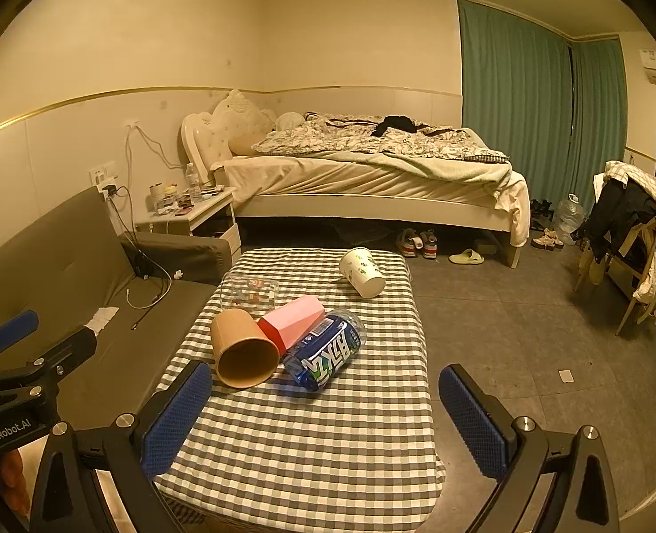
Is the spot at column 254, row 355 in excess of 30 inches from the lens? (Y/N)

N

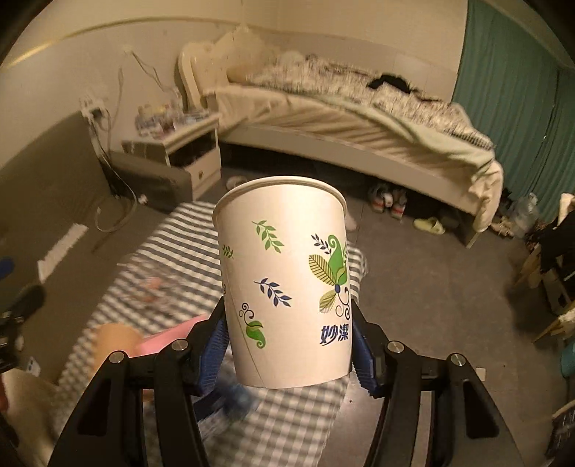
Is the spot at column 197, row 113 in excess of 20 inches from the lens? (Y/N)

Y

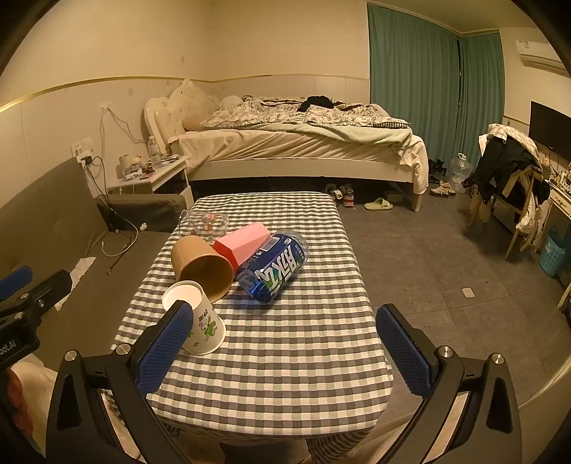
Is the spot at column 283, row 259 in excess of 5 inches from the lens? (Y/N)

Y

